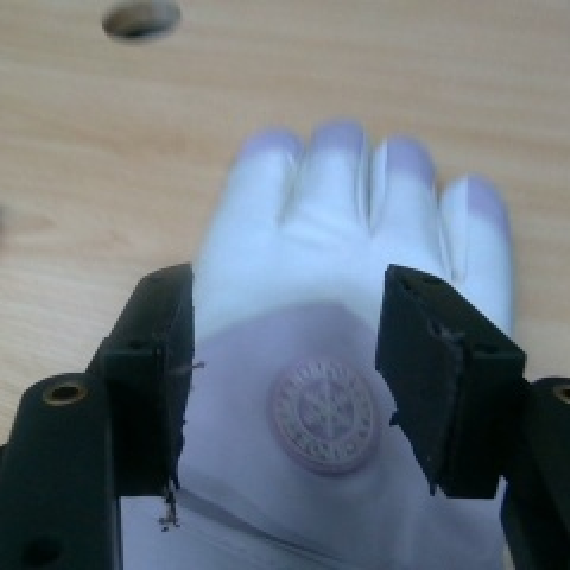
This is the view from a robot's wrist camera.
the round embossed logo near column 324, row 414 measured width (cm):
2.6
